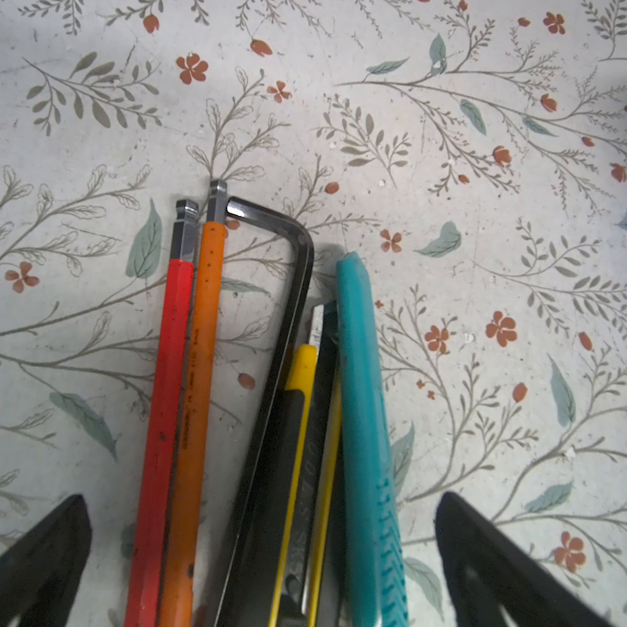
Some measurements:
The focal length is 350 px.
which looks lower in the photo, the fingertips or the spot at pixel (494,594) The spot at pixel (494,594).
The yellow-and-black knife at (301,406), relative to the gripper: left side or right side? Right.
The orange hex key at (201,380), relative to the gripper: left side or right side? Left.
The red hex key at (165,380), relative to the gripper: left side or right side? Left.
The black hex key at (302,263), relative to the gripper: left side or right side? Right.
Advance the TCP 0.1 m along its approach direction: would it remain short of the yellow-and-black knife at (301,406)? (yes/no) No.
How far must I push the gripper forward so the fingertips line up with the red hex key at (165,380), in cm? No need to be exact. 5 cm.
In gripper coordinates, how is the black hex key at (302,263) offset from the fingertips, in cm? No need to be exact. 2 cm to the right, 3 cm up, 9 cm forward.
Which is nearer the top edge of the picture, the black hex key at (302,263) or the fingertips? The black hex key at (302,263).
